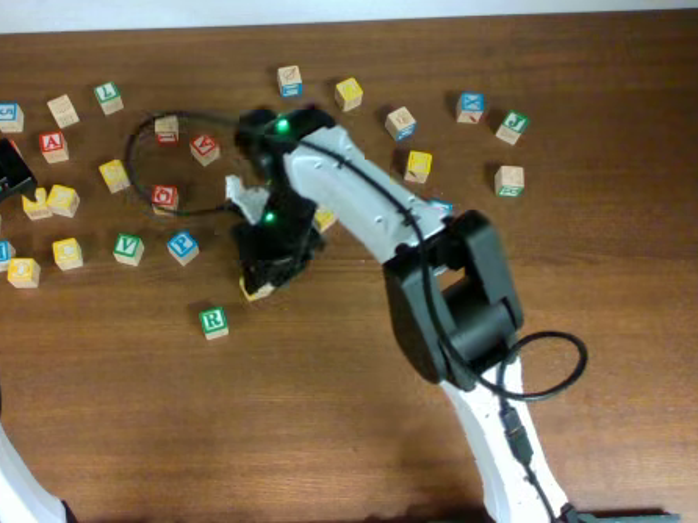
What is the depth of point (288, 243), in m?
0.814
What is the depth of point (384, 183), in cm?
61.7
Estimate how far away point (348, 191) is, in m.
0.625
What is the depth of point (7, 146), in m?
0.746
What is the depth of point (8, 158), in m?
0.732
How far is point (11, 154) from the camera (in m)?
0.734
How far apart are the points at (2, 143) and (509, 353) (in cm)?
53.9
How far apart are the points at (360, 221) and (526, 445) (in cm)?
24.9
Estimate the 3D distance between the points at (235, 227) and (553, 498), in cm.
43.0
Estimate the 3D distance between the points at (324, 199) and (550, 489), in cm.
34.1
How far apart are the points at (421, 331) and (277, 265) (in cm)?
28.4
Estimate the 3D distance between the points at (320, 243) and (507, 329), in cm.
30.8
